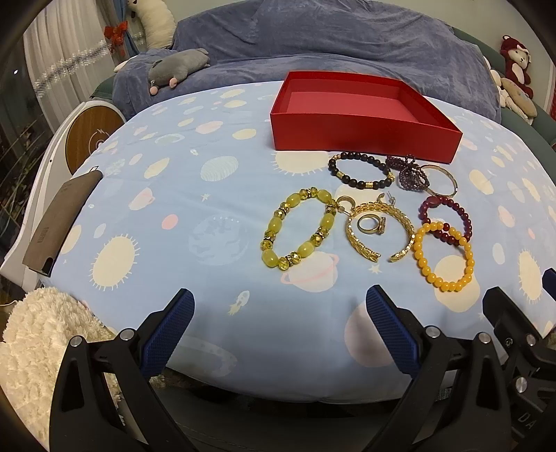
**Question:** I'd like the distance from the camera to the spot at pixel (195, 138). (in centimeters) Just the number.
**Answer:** 29.6

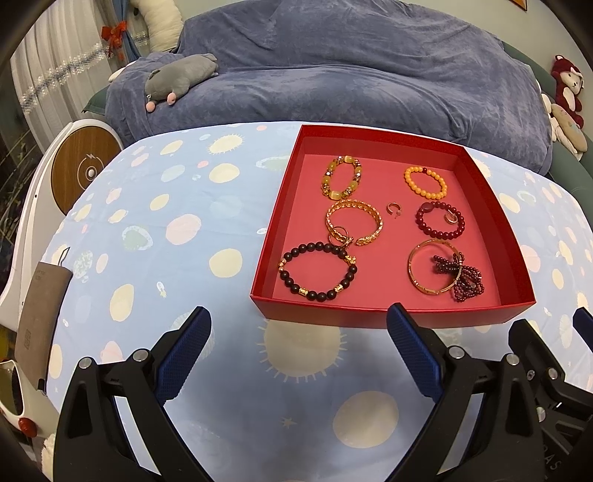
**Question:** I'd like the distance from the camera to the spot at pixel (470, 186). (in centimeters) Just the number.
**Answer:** 23.6

